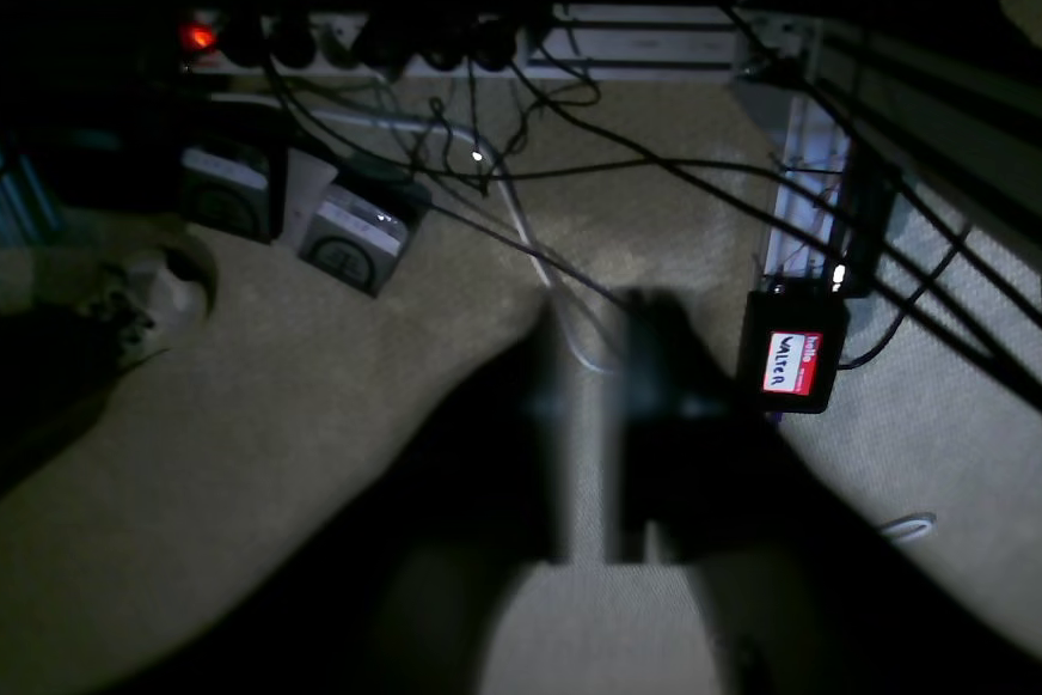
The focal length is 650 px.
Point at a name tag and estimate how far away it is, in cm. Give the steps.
Location: (791, 357)
Endpoints: (787, 394), (796, 331)
Apparent span = √((796 - 787)² + (394 - 331)²) = 64 px
True span ≈ 7.0 cm
Distance from the camera = focal length · true span / apparent span = 650 · 7.0 / 64 = 71.1 cm
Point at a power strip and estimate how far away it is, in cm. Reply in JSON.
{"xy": [198, 36], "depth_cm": 52.9}
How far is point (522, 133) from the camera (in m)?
0.695
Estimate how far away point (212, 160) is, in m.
0.664
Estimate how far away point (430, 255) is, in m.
0.755
